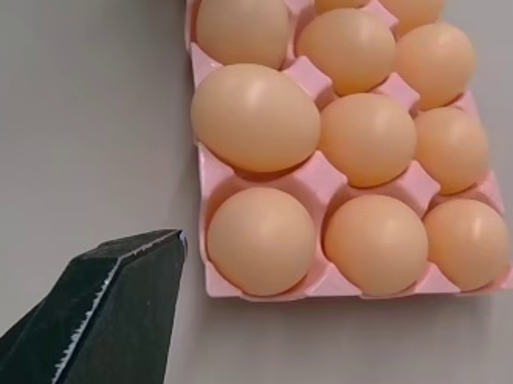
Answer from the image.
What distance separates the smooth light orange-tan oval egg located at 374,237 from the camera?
Approximately 22cm.

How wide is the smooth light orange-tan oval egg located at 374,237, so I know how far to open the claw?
Approximately 4cm.

